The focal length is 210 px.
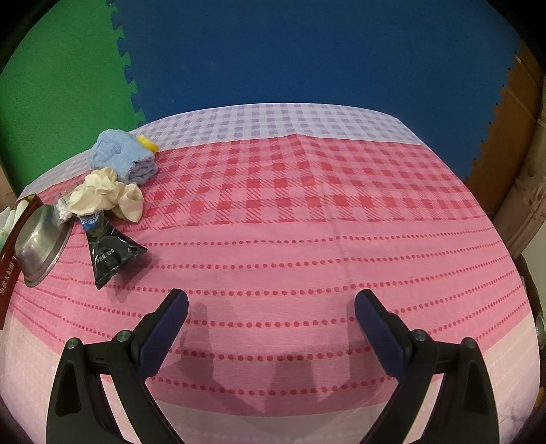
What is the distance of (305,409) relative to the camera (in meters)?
0.089

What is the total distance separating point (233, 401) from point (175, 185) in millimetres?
230

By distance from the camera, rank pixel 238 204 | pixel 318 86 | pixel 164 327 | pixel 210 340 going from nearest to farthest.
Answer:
pixel 164 327, pixel 210 340, pixel 238 204, pixel 318 86

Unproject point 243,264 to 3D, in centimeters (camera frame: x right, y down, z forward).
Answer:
(-2.1, 2.3, 16.0)

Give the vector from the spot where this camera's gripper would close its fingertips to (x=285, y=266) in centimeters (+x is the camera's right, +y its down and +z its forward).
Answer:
(1.1, -1.2, 2.9)

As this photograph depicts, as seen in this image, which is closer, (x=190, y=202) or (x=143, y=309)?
(x=143, y=309)

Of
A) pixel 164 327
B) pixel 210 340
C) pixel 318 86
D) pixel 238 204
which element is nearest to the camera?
pixel 164 327

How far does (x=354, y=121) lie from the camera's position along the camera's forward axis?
36.9 cm

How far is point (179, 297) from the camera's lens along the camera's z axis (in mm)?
106

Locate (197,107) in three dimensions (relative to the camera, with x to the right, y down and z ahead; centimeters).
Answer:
(-17.5, -30.5, 41.3)

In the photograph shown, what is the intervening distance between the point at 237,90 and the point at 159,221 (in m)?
0.384

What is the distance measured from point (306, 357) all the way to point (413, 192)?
228mm

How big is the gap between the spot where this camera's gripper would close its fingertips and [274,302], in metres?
0.014

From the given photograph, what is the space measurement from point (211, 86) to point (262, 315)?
0.483 m

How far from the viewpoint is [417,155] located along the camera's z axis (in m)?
0.280

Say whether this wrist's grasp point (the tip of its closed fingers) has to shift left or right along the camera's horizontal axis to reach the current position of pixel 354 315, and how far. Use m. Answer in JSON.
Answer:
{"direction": "right", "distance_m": 0.056}

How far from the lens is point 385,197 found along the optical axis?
0.208 metres

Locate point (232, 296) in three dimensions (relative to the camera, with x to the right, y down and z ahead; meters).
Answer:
(-0.026, 0.043, 0.142)

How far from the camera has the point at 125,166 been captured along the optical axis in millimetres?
191

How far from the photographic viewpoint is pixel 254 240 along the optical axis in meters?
0.175

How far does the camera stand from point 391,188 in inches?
8.69

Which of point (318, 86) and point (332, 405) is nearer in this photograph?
point (332, 405)

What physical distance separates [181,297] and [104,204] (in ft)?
0.425

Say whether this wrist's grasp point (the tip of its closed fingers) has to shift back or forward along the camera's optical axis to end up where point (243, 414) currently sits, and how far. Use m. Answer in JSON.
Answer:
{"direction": "back", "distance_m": 0.042}

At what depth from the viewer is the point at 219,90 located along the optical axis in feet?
1.286

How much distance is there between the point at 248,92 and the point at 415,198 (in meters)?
0.414

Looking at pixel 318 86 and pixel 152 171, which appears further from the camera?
pixel 318 86
